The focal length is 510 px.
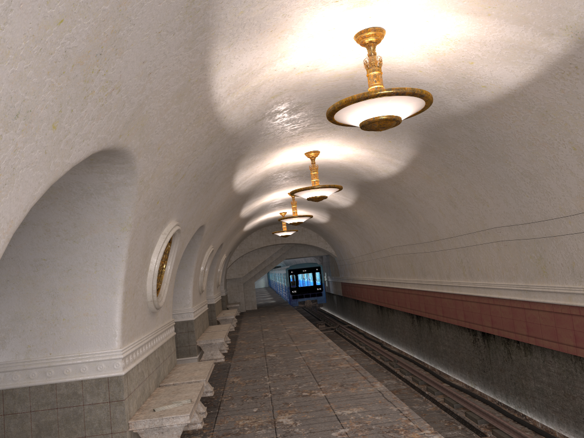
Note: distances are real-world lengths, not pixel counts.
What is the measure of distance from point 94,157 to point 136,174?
19.1 inches

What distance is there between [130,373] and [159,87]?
3.15m

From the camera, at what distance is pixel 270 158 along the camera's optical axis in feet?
29.9

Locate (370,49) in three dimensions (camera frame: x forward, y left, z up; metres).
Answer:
(4.84, -0.75, 1.62)

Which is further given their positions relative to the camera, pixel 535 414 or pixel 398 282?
pixel 398 282

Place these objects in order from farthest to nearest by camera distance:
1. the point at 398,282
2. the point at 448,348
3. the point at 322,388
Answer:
1. the point at 398,282
2. the point at 448,348
3. the point at 322,388

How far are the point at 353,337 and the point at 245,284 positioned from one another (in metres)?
8.27

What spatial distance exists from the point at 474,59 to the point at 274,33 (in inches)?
89.8

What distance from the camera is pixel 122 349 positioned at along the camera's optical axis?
5049 millimetres

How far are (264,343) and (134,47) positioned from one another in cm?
1104

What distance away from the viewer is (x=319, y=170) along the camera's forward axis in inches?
454

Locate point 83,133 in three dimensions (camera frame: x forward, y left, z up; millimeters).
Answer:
(2992, 1233, 504)

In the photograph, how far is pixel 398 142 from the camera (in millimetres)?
8400

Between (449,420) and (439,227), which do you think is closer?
(449,420)

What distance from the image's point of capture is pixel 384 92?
4.32 m

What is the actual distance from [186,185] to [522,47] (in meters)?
4.01

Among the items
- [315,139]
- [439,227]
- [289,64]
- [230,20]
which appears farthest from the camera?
[439,227]

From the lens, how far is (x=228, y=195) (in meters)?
10.00

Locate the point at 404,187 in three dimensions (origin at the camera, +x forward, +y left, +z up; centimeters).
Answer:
(1055, -234, 65)

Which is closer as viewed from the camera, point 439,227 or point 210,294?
point 439,227

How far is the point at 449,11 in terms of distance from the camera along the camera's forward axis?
14.7 ft

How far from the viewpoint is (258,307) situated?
2689 cm

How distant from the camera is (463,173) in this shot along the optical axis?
26.5 feet
